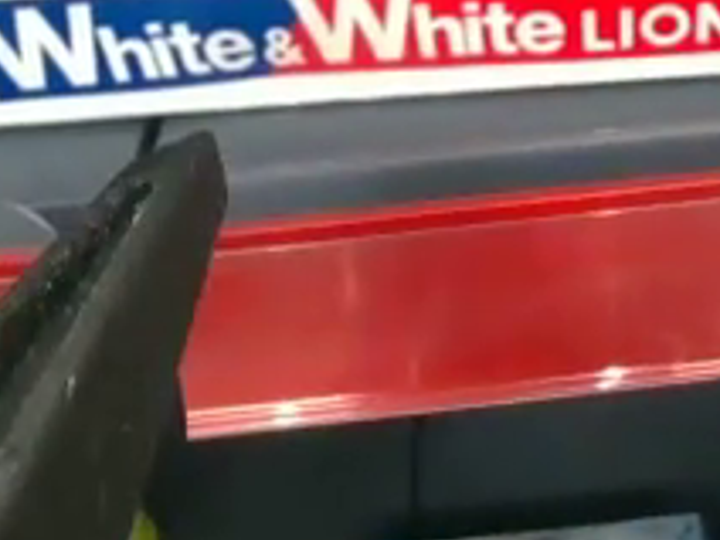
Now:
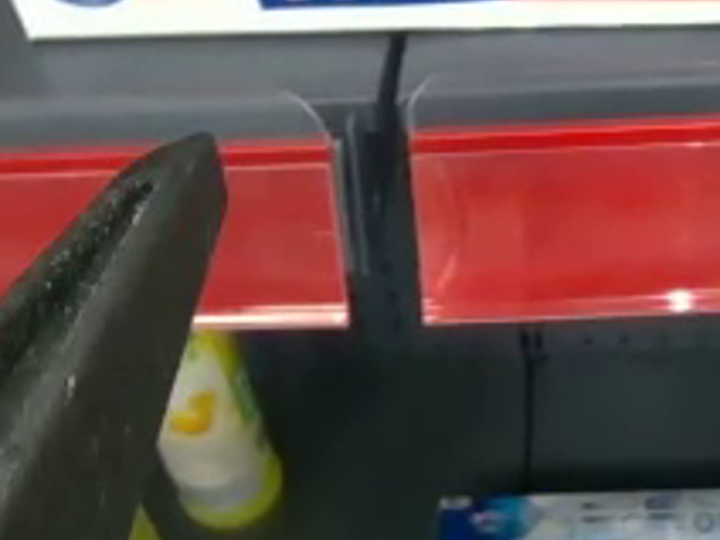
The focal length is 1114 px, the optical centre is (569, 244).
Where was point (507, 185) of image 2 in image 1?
[266, 283]
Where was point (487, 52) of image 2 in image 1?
[243, 137]
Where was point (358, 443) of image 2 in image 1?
[237, 501]
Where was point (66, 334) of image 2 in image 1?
on the gripper
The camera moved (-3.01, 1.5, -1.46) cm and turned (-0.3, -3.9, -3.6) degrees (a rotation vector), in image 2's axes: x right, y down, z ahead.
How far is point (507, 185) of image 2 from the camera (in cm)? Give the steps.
Match in image 1: (266, 283)
Lens distortion: small
Corrected for the turn = (266, 283) rotated by (0.3, 3.9, 3.6) degrees = (344, 260)
Parallax in x = 344 - 507 = -163 px
Pixels from centre = 344 - 569 = -225 px
Depth = (focal length * move right - pixels from centre * move ahead) / parallax = (1114 * (-3.01) - (-225) * (-1.46)) / (-163) = (-3353.14 - 328.5) / (-163) = -3681.64 / (-163) = 22.6 cm
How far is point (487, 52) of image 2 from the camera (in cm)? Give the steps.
Match in image 1: (243, 137)
Lens distortion: small
Corrected for the turn = (243, 137) rotated by (0.3, 3.9, 3.6) degrees = (331, 115)
Parallax in x = 331 - 487 = -156 px
Pixels from centre = 331 - 569 = -238 px
Depth = (focal length * move right - pixels from centre * move ahead) / parallax = (1114 * (-3.01) - (-238) * (-1.46)) / (-156) = (-3353.14 - 347.48) / (-156) = -3700.62 / (-156) = 23.7 cm
